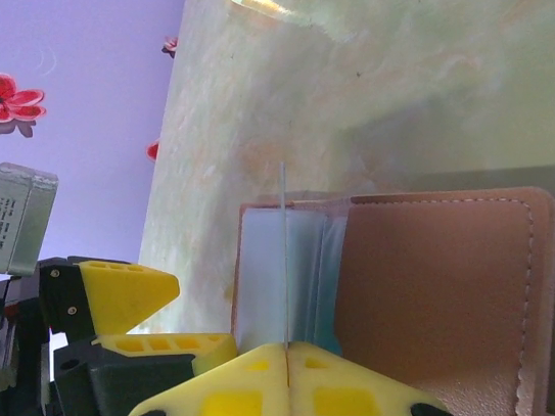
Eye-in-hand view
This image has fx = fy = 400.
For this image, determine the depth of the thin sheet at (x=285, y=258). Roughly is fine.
14 centimeters.

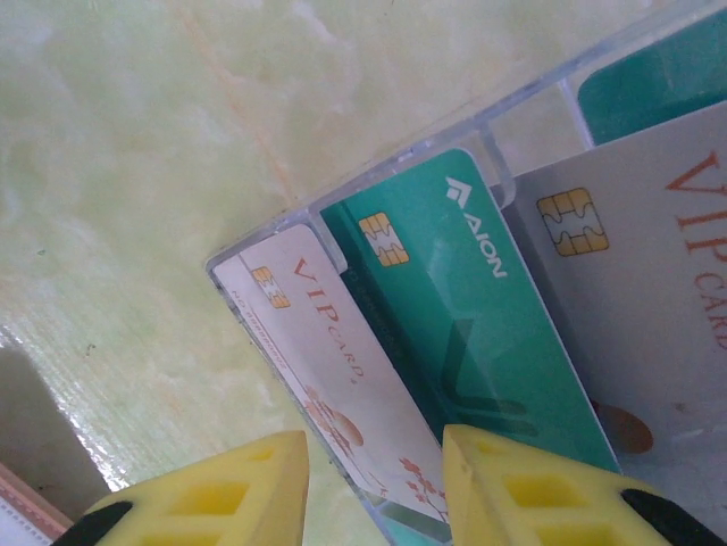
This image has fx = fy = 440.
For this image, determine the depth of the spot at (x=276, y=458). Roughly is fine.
8 centimeters.

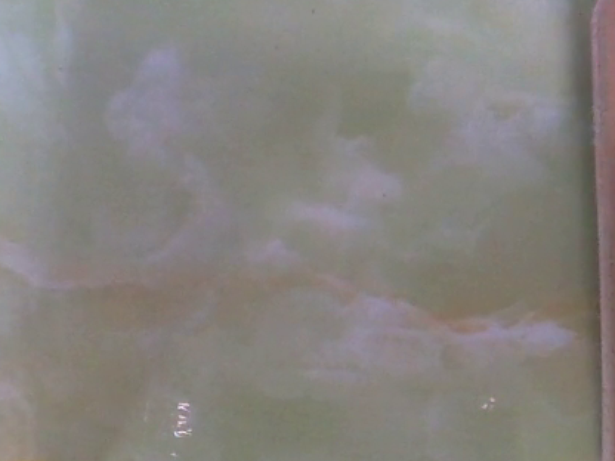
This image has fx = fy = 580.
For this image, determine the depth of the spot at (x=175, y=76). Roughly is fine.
8 centimeters.

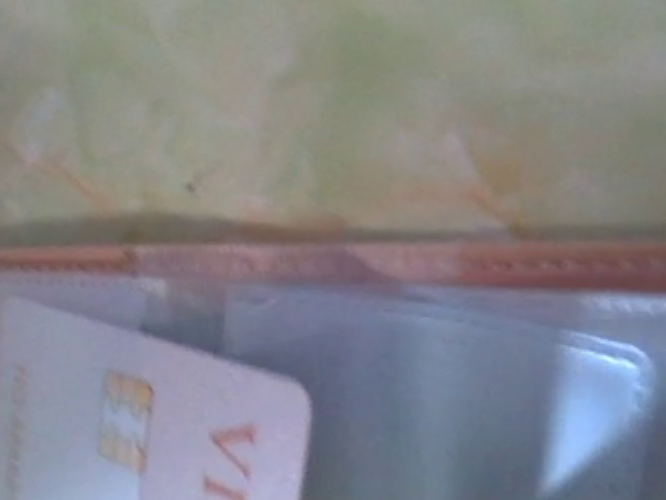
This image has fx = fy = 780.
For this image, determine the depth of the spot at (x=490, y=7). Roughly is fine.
9 centimeters.

